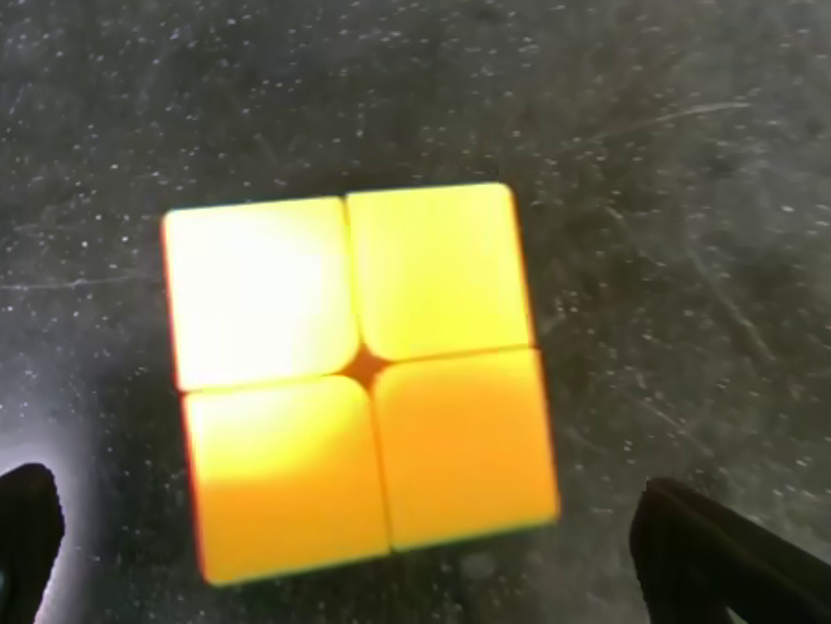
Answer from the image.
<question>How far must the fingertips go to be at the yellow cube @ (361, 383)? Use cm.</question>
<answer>2.3 cm</answer>
